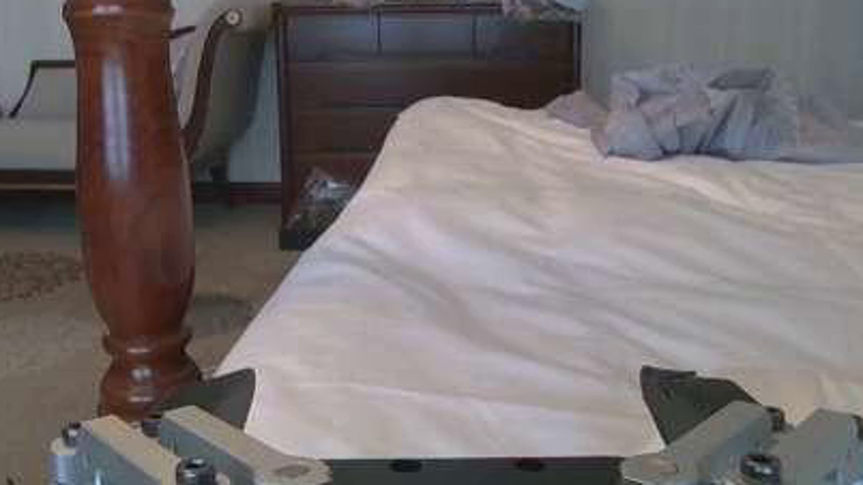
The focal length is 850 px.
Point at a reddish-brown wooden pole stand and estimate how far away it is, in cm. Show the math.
Position in the image: (132, 164)
Opposite edges: (74, 43), (166, 36)
Size in pixels = √((166 − 74)² + (43 − 36)²) = 92 px
True size ≈ 7.5 cm
Depth = focal length × true size ÷ size in pixels = 850 × 7.5 ÷ 92 = 69.3 cm
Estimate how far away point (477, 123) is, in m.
1.49
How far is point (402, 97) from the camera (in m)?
3.26
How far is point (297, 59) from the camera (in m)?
3.25
